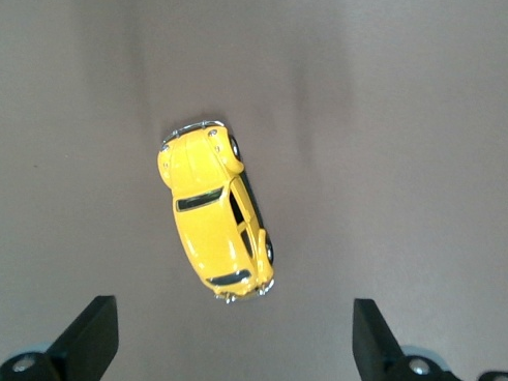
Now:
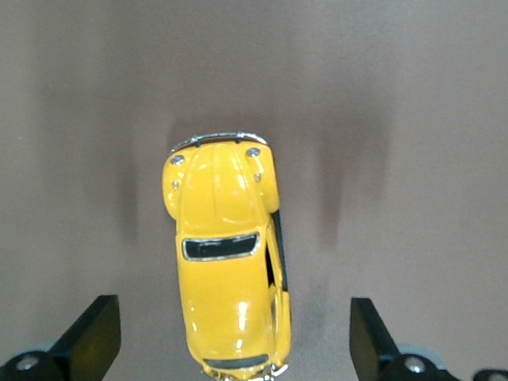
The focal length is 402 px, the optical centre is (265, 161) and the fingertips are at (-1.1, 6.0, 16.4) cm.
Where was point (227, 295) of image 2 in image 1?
[208, 231]
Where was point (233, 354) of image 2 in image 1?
[223, 271]
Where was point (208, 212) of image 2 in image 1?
[189, 179]
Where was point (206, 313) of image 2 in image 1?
[198, 244]
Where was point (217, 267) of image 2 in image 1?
[199, 213]
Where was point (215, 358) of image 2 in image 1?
[213, 276]
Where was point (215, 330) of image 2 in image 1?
[207, 255]
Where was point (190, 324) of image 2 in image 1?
[190, 252]
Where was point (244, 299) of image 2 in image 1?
[220, 232]
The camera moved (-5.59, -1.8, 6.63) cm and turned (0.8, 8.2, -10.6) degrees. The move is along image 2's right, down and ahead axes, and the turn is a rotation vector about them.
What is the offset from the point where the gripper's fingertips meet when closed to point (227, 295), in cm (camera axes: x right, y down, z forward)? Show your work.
Match in image 1: (208, 231)
Lens distortion: small
With the camera's turn undone = (208, 231) rotated by (-0.8, -8.2, 10.6) degrees = (135, 222)
Parallax in x = 135 - 227 = -92 px
Pixels from centre = 135 - 265 = -130 px
Depth = (focal length * move right - pixels from centre * move ahead) / parallax = (402 * (-5.59) - (-130) * 6.63) / (-92) = (-2247.18 - (-861.9)) / (-92) = -1385.28 / (-92) = 15.1 cm
Right of the camera = (x - centre x) * depth / focal length = (227 - 265) * 15.1 / 402 = -1.4 cm
Down from the camera = (y - centre y) * depth / focal length = (295 - 161) * 15.1 / 402 = 5.0 cm
Offset = (right, down, depth) - fingertips = (-1.4, 5.0, 15.1) - (-1.1, 6.0, 16.4) = (-0.3, -1.0, -1.3) cm
Between the fingers? maybe
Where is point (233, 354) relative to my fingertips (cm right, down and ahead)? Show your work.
Match in image 1: (223, 271)
Lens distortion: small
With the camera's turn undone = (223, 271) rotated by (-0.8, -8.2, 10.6) degrees = (143, 265)
Parallax in x = 143 - 233 = -90 px
Pixels from centre = 143 - 265 = -122 px
Depth = (focal length * move right - pixels from centre * move ahead) / parallax = (402 * (-5.59) - (-122) * 6.63) / (-90) = (-2247.18 - (-808.86)) / (-90) = -1438.32 / (-90) = 16.0 cm
Right of the camera = (x - centre x) * depth / focal length = (233 - 265) * 16.0 / 402 = -1.3 cm
Down from the camera = (y - centre y) * depth / focal length = (354 - 161) * 16.0 / 402 = 7.7 cm
Offset = (right, down, depth) - fingertips = (-1.3, 7.7, 16.0) - (-1.1, 6.0, 16.4) = (-0.2, 1.7, -0.4) cm
Between the fingers? maybe
